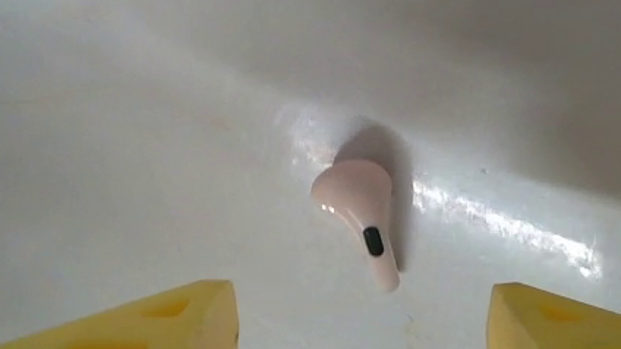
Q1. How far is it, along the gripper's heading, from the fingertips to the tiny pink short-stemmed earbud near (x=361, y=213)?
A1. Approx. 26 mm.

